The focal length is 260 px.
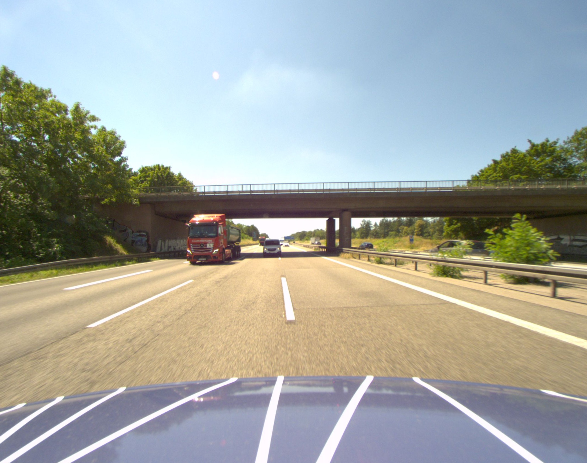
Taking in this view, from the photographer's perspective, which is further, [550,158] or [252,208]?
[550,158]

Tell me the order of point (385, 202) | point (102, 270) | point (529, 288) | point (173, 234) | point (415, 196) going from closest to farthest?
point (529, 288) → point (102, 270) → point (415, 196) → point (385, 202) → point (173, 234)

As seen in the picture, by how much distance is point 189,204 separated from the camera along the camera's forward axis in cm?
2884

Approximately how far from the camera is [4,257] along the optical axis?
16.4 meters

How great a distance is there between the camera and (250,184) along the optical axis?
1052 inches

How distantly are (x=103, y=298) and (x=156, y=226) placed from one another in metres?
23.5

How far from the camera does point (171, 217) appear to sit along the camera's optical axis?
3495cm

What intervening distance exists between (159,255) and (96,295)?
19.2 m

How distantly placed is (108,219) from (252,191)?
1645 centimetres

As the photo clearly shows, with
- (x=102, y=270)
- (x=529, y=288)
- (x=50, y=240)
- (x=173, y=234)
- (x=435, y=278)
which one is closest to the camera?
(x=529, y=288)

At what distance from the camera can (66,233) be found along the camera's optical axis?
67.2 feet

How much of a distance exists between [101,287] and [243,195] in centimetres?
1779

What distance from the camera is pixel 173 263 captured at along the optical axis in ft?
68.1

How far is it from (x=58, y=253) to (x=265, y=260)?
15742 millimetres

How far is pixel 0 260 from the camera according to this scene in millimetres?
16303

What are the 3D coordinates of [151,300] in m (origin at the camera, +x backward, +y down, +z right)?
(-7.60, 2.05, -4.28)

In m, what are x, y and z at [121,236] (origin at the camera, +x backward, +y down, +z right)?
(-28.13, 0.60, -18.97)

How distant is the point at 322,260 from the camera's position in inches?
863

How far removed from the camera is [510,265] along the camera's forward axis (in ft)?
29.3

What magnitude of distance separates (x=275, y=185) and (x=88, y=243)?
1759 cm

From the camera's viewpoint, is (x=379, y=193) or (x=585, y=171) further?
(x=585, y=171)

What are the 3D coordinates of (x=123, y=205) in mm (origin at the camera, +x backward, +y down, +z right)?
(-28201, -2804, -18739)

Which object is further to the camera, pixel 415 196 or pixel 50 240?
pixel 415 196
